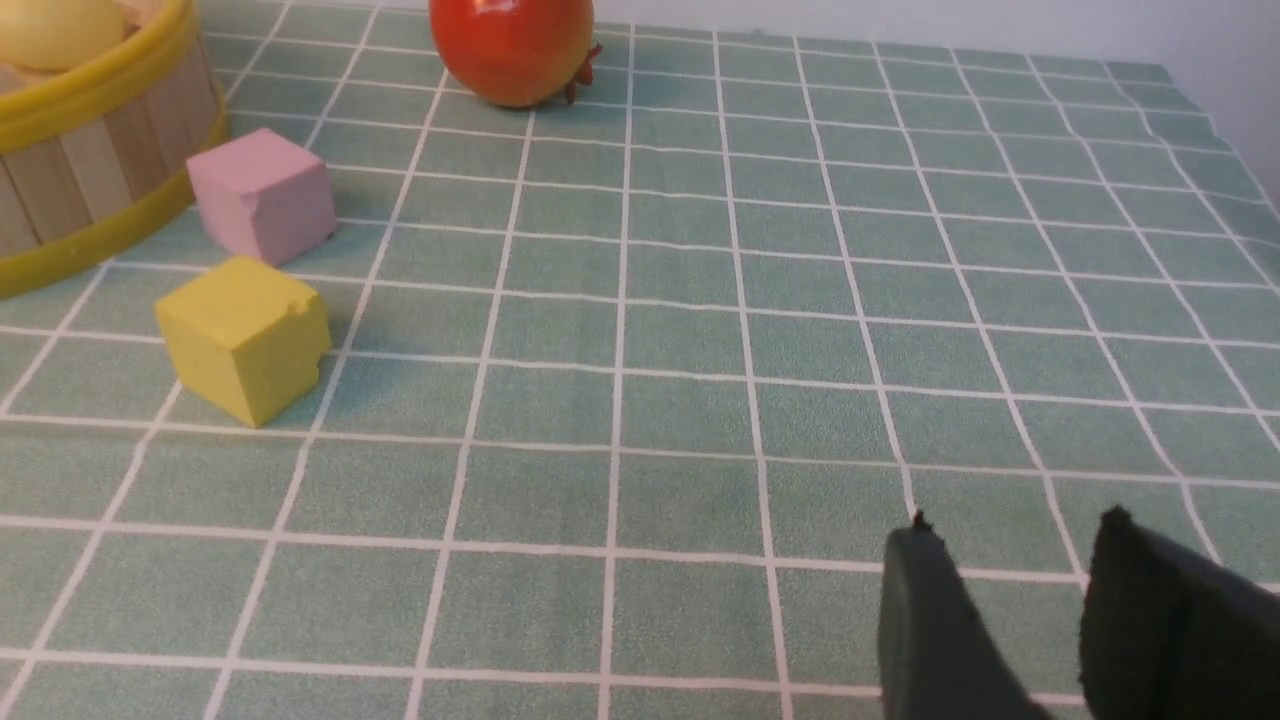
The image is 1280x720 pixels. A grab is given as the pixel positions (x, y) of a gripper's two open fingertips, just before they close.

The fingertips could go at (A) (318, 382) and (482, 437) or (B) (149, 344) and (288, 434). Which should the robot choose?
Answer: B

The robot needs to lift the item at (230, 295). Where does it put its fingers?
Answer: [[143, 371], [361, 372]]

